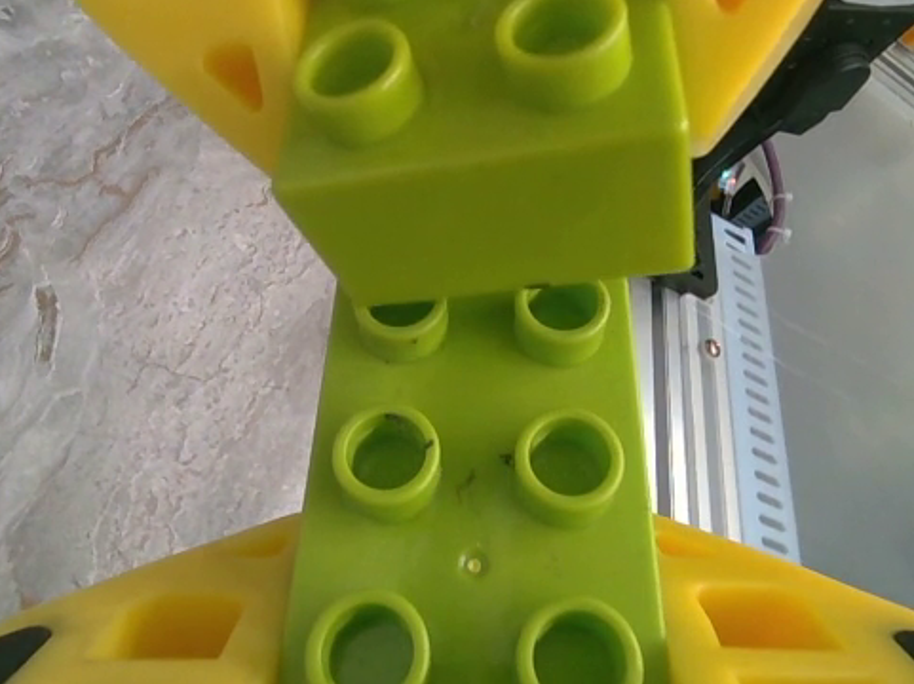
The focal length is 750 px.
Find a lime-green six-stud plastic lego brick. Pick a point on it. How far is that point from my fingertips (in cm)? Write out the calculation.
Where the fingertips would meet: at (466, 555), depth ≈ 9.3 cm
Lime-green six-stud plastic lego brick: at (474, 588), depth ≈ 6.1 cm
Forward = object depth - fingertip depth = 6.1 - 9.3 = -3.2 cm
Right of the fingertips ≈ 0.0 cm
Down from the fingertips ≈ -0.9 cm
Total distance = √(forward² + right² + down²) = √((-3.2)² + 0.0² + (-0.9)²) = 3.3 cm
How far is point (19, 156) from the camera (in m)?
0.238
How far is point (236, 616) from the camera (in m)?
0.069
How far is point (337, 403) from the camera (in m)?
0.072
